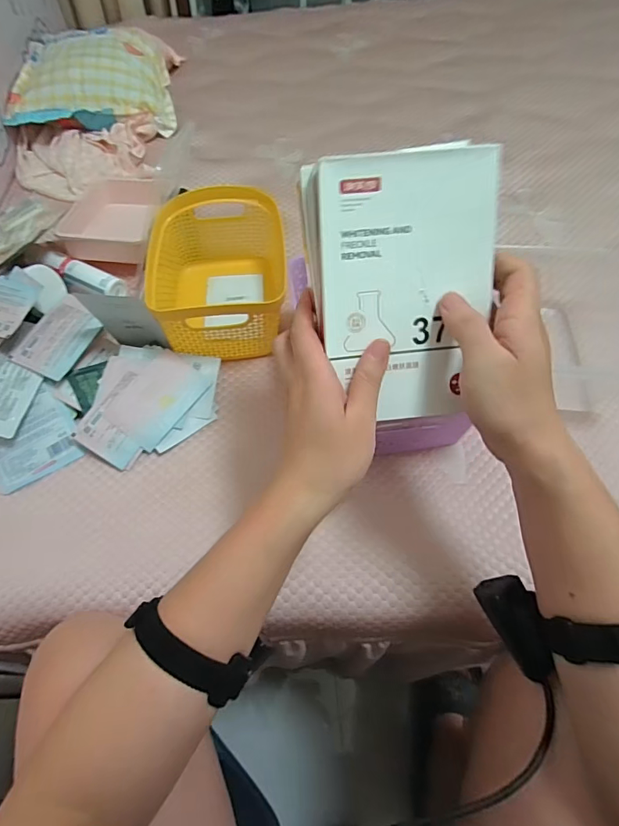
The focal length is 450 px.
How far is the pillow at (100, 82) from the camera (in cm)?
91.2
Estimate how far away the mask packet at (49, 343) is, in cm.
57.2
